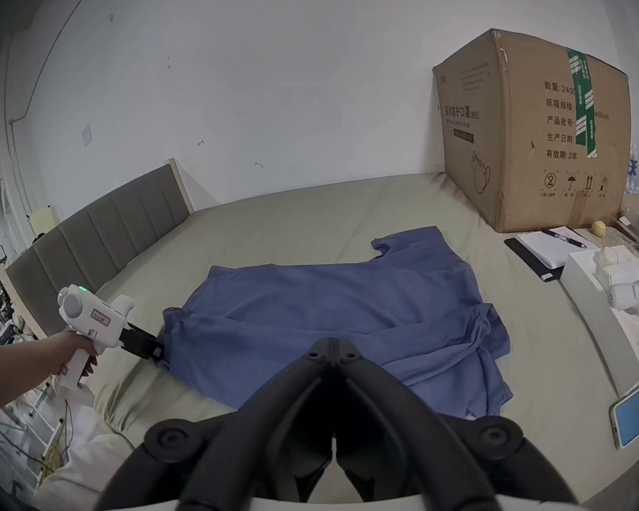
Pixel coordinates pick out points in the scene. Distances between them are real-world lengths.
The distance of point (425, 116) from point (445, 261) is about 79.2 cm.
Measured from the camera, point (442, 163) is 94.8 cm away.
The camera is separated from point (445, 261) by 42.0 cm.
The range from the camera to point (409, 404) is 5.9 cm.
The distance between the lens and point (257, 249) is 67.7 cm.
Point (425, 116) sits 84.7 cm from the camera.
The distance of point (442, 163) from point (257, 249) is about 90.8 cm.
Point (187, 208) sits 134.8 cm from the camera.
